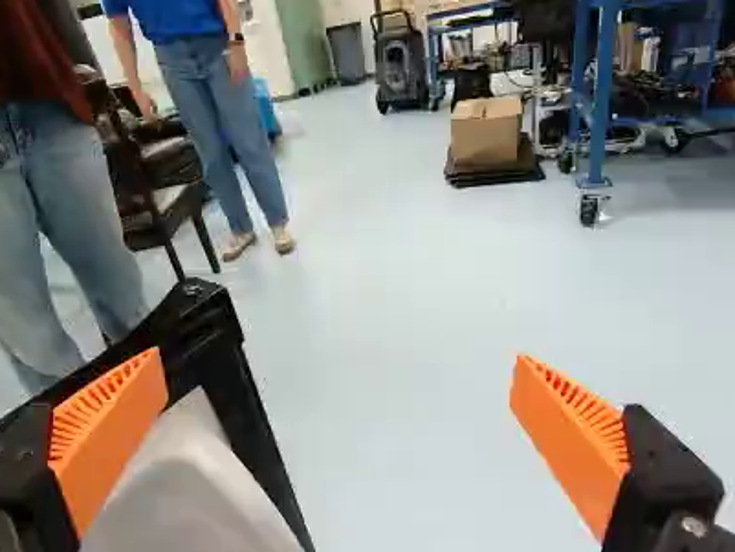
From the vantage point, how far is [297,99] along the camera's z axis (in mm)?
6613

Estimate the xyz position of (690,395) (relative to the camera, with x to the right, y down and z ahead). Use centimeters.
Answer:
(78.3, 29.0, 109.1)

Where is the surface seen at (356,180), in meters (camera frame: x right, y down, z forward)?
(-0.067, -0.633, 2.897)

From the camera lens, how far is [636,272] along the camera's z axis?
5.082ft

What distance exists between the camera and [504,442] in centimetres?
104.6

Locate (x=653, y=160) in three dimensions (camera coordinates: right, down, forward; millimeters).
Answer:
(1545, -623, 2397)

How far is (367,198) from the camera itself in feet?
8.420

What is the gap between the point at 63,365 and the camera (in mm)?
967

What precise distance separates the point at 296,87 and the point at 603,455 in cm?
694.3

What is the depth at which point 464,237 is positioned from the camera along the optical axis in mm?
1969

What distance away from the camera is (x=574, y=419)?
140mm

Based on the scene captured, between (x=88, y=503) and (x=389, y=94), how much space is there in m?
4.747

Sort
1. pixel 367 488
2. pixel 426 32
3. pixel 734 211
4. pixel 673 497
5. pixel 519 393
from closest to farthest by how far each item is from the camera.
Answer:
pixel 673 497 → pixel 519 393 → pixel 367 488 → pixel 734 211 → pixel 426 32

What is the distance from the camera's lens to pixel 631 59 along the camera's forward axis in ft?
9.584

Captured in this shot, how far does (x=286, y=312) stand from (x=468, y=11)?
12.014ft

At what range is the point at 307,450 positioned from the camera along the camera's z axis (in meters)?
1.095

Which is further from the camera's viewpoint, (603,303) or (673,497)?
(603,303)

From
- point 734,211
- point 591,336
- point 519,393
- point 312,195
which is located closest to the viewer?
point 519,393

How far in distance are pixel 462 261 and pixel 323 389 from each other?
2.721 feet

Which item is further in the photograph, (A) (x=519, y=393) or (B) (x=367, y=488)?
(B) (x=367, y=488)

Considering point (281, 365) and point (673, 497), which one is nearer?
point (673, 497)

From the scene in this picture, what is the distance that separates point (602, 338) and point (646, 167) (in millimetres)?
1484

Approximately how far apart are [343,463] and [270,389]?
35.5 centimetres
